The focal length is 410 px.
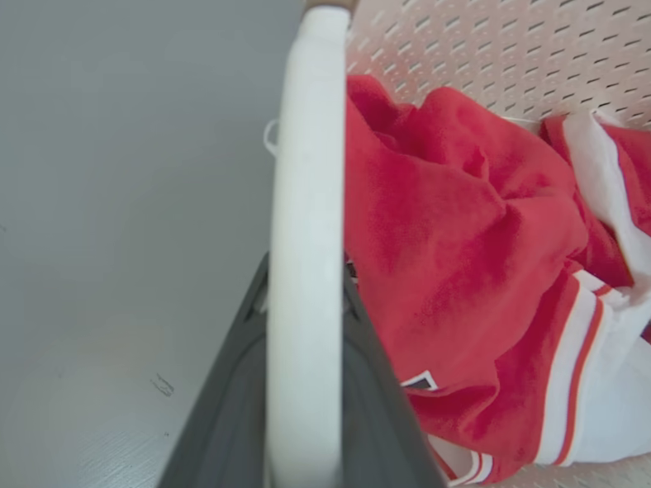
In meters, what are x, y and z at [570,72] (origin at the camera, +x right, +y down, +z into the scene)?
(0.121, -0.086, 0.209)

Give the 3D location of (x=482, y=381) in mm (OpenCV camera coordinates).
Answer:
(61, 54, 165)

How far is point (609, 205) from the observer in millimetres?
213

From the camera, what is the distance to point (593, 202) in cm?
21.6

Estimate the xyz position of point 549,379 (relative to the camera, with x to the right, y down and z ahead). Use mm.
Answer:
(94, 57, 179)

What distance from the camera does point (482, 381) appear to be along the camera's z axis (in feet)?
0.541

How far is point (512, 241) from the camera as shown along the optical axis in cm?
14.3

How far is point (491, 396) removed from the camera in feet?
0.563

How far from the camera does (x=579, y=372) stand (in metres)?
0.184

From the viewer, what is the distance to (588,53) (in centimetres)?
20.0

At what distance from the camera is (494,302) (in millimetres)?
143

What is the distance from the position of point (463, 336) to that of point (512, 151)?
0.084m

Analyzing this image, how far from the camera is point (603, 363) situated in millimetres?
194
